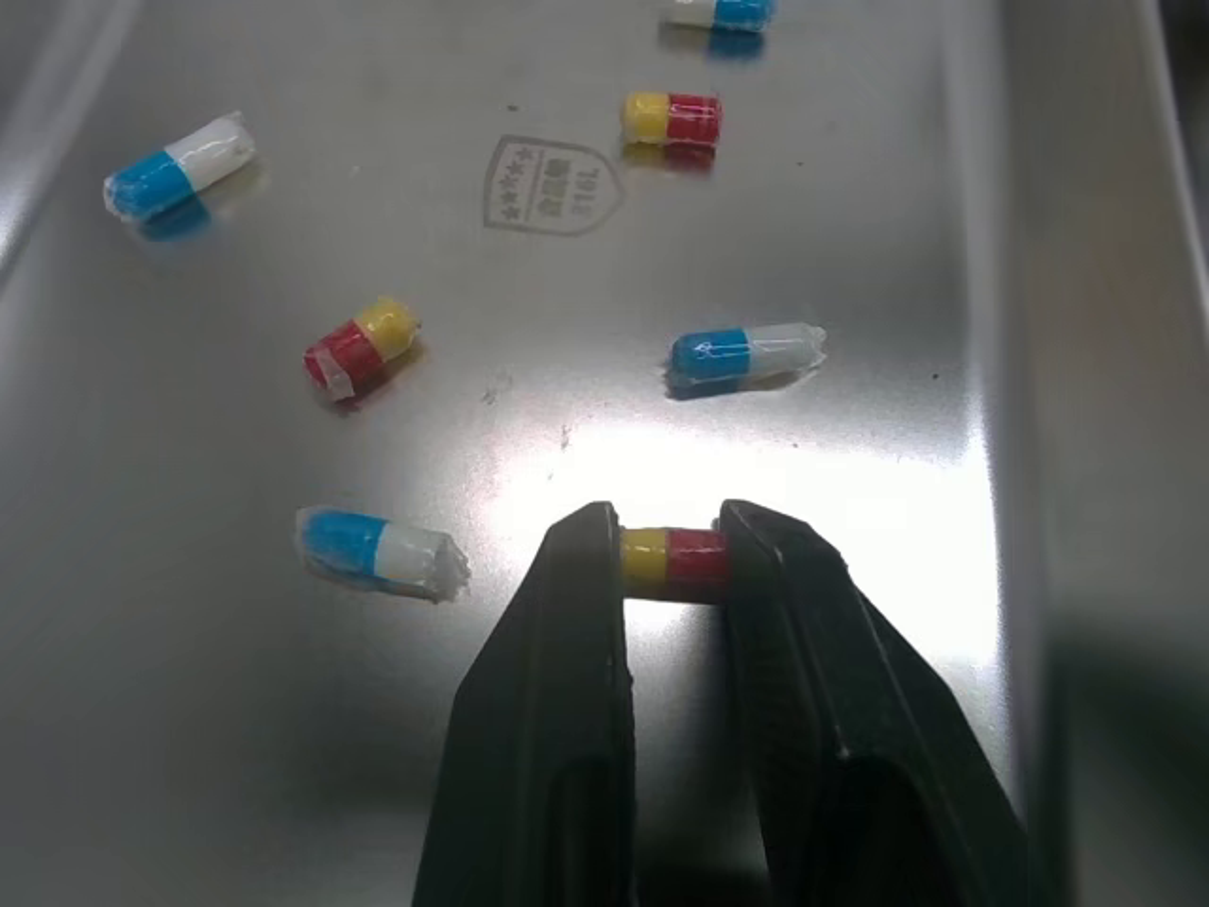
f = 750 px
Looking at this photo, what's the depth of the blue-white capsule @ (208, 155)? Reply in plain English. About 12.0 cm from the camera.
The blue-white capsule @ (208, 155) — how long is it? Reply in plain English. That's around 2.5 cm.
